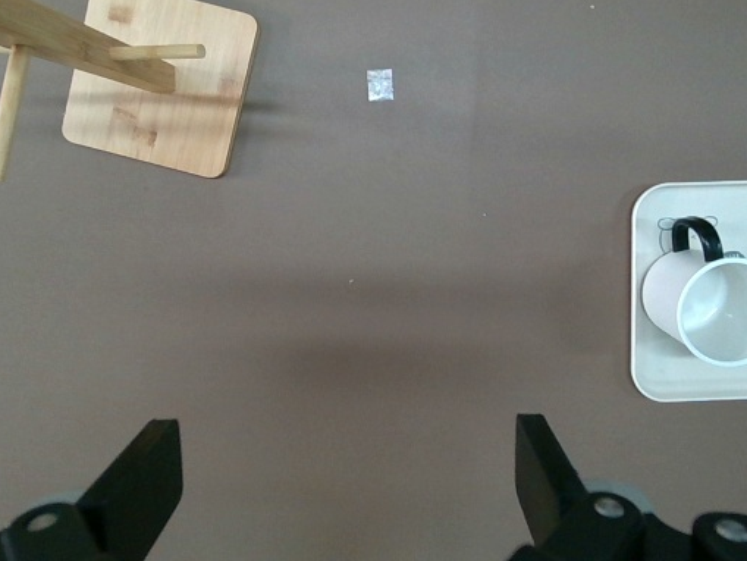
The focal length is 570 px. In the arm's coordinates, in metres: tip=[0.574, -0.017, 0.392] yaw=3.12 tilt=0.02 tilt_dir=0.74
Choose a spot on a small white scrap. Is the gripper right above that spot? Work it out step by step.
Small white scrap: at (377, 77)
Where the gripper would land: (382, 238)
Gap right in the picture ≈ -0.002 m
Gap up in the picture ≈ 0.156 m
Picture right, in the arm's axes = (cos(yaw), sin(yaw)) = (cos(3.12), sin(3.12)) = (-1.000, 0.022)
Picture up, in the arm's axes = (-sin(yaw), cos(yaw)) = (-0.022, -1.000)
Move = gap right × picture right + gap up × picture up = -0.002 × (-1.000, 0.022) + 0.156 × (-0.022, -1.000) = (-0.001, -0.156) m
New position = tip + move = (0.574, -0.017) + (-0.001, -0.156) = (0.573, -0.173) m
Length of the move = √((-0.001)² + (-0.156)²) = 0.156 m
Lined up (within 0.02 m)? 0.156 ≥ 0.02, so no
